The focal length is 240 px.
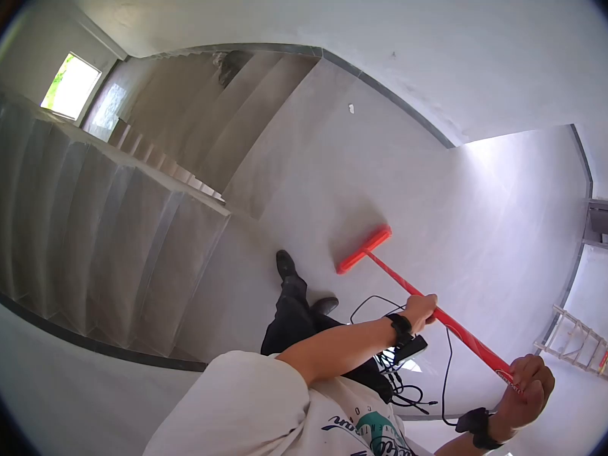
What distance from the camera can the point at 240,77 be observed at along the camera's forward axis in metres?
1.268

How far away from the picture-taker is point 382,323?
38.5 centimetres

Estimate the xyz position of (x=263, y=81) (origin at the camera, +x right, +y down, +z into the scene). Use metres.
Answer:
(-0.259, -0.907, 1.235)

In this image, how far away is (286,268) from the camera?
125.0cm

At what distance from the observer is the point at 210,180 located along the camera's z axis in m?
1.384

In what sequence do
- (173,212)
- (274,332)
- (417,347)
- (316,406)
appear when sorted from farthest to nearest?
1. (173,212)
2. (274,332)
3. (417,347)
4. (316,406)

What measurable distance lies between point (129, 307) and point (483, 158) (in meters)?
2.611

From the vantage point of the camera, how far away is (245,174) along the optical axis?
122.5 centimetres

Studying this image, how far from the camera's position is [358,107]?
3.951 feet

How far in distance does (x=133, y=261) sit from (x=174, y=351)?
27.66 inches

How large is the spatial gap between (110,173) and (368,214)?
4.216 ft

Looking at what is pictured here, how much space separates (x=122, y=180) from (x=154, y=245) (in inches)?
13.84

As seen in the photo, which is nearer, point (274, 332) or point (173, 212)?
point (274, 332)

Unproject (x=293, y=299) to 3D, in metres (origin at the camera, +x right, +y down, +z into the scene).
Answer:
(-0.037, 0.246, 0.788)

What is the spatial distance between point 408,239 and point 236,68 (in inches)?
69.99

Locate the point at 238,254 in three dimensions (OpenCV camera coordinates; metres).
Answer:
(-0.369, 0.148, 1.273)

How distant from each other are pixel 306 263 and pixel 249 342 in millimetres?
667

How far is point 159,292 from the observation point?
1.062 meters

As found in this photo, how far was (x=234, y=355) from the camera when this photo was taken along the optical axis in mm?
278

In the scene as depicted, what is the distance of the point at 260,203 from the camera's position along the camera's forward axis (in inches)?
48.60

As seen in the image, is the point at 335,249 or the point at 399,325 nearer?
the point at 399,325

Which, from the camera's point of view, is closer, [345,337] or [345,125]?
[345,337]

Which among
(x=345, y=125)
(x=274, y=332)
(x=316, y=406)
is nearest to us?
(x=316, y=406)
